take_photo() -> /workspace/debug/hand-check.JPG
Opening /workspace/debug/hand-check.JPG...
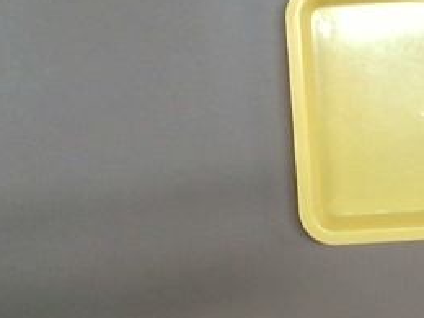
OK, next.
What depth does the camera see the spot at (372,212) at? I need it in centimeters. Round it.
65 cm.
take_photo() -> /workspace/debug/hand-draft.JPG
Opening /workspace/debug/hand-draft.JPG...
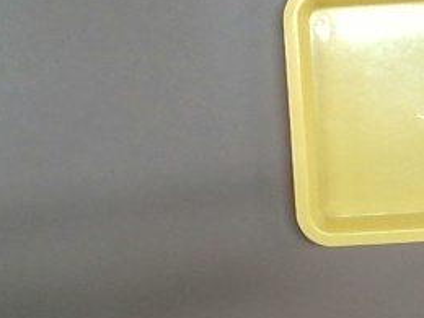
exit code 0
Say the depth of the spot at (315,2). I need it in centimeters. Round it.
62 cm.
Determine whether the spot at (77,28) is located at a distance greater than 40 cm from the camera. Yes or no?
Yes.
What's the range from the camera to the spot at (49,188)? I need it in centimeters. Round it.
70 cm.
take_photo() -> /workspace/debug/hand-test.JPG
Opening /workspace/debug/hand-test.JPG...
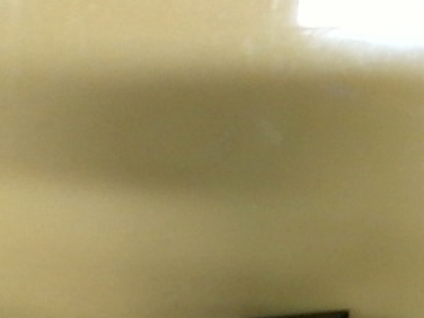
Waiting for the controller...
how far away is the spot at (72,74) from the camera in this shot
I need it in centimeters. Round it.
18 cm.
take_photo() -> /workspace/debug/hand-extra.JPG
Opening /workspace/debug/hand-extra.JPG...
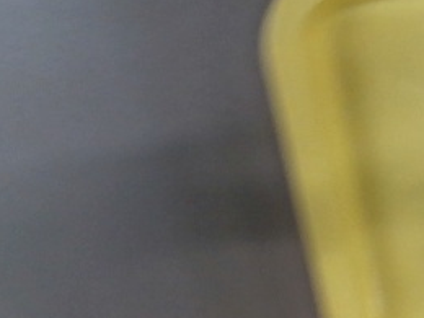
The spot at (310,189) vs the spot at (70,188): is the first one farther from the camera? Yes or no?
No.
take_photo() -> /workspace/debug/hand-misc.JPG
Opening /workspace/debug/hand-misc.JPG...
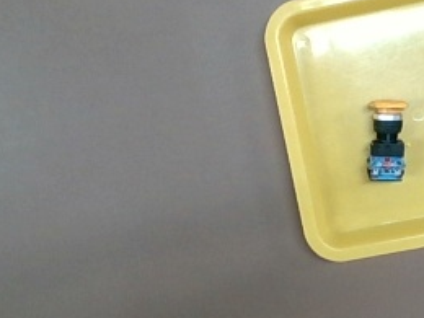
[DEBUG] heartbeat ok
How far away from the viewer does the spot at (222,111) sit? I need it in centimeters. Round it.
66 cm.
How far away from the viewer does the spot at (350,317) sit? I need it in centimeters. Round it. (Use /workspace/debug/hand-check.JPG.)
67 cm.
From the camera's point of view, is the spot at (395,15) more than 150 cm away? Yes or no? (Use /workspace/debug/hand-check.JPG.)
No.
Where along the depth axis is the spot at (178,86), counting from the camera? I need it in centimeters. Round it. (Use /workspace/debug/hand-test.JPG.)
17 cm.
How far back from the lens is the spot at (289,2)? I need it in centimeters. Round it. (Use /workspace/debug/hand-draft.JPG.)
62 cm.
